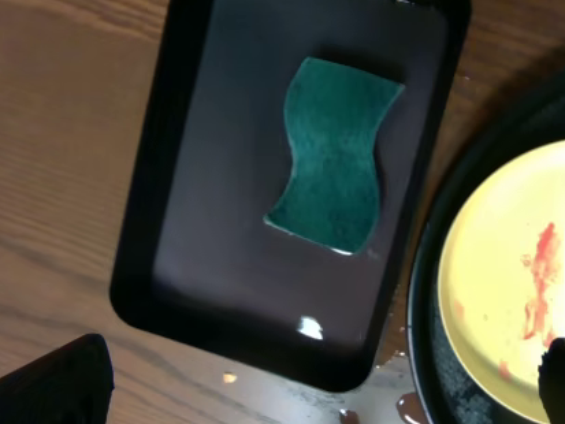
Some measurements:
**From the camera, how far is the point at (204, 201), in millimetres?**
340 millimetres.

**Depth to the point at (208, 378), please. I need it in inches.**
13.9 inches.

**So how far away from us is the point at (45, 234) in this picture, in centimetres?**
37.9 centimetres.

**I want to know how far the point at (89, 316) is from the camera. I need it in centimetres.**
37.5 centimetres.

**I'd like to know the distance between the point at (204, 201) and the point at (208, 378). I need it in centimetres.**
13.7 centimetres.

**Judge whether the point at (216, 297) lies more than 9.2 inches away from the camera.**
Yes.

